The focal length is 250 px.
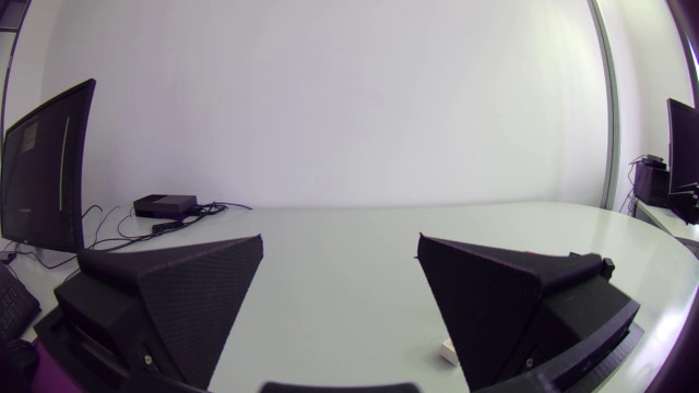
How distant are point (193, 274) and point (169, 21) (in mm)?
1077

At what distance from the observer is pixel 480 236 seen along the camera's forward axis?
0.536 metres

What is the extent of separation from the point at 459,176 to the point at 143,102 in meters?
1.226

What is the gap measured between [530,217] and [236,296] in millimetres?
845

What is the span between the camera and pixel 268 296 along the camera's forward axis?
1.162ft

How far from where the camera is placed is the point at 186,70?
28.01 inches

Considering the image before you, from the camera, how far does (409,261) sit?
0.455 metres

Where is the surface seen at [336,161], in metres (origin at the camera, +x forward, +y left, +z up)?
(0.778, 0.003, 0.052)

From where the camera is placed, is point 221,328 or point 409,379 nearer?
point 221,328

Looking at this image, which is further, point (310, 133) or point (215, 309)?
point (310, 133)

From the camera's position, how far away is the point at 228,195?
2.643 ft

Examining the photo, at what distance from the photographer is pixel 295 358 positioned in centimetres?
23.0

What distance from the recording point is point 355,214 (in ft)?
2.448

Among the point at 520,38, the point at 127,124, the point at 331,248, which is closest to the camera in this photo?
the point at 331,248

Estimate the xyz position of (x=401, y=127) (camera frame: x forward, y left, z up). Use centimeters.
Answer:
(75.5, -20.0, 15.9)

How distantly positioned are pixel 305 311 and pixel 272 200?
1.735 ft

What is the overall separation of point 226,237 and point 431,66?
0.794m

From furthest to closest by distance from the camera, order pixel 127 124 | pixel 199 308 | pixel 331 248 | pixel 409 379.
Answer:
pixel 127 124 → pixel 331 248 → pixel 409 379 → pixel 199 308

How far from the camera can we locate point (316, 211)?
30.74 inches

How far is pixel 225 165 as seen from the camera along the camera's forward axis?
2.573 feet

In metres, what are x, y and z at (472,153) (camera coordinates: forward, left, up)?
(0.765, -0.464, 0.083)

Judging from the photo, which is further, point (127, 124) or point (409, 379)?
point (127, 124)

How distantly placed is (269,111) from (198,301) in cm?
75.1
